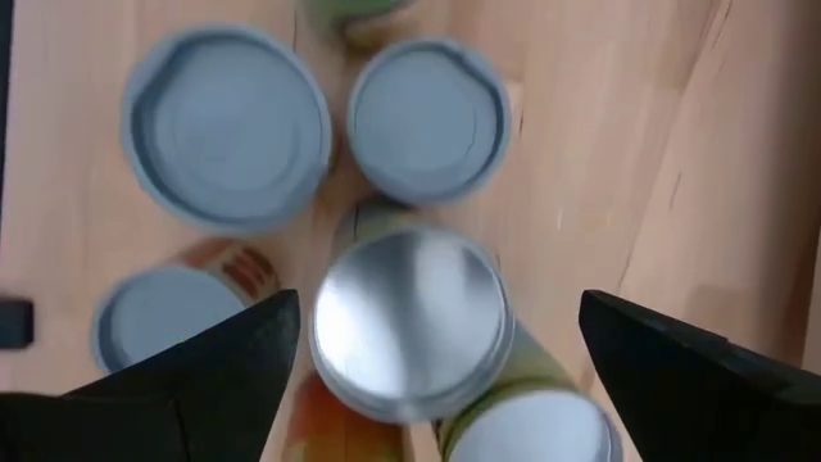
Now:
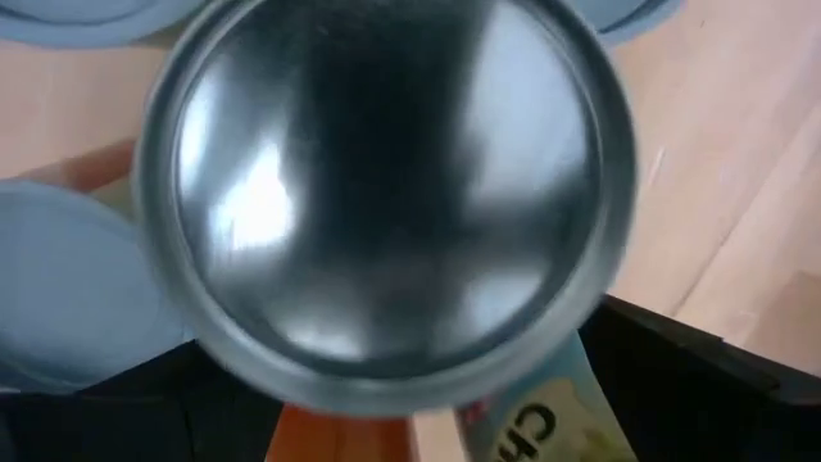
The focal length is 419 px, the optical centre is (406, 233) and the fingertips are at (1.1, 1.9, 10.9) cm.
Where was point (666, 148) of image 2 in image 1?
[563, 209]
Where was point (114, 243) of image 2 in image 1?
[215, 291]
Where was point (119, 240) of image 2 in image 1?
[218, 291]
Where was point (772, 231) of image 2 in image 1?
[665, 255]
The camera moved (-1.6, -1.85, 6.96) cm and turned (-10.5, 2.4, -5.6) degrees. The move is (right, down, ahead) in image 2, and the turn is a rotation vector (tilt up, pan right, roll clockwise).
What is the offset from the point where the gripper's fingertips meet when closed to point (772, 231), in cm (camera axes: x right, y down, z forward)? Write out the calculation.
In image 1: (665, 255)
Lens distortion: small
Without the rotation = (665, 255) rotated by (10.5, -2.4, 5.6) degrees = (642, 202)
Parallax in x = 642 - 772 = -130 px
Pixels from centre = 642 - 406 = 236 px
Depth = (focal length × move right - pixels from centre × move ahead) / parallax = (419 × (-1.6) - 236 × 6.96) / (-130) = (-670.4 - 1642.56) / (-130) = -2312.96 / (-130) = 17.8 cm
Right of the camera ≈ 15.8 cm
Down from the camera ≈ -0.1 cm
Offset = (right, down, depth) - fingertips = (15.8, -0.1, 17.8) - (1.1, 1.9, 10.9) = (14.7, -2.0, 6.9) cm
Would the fingertips close on that exact spot? no
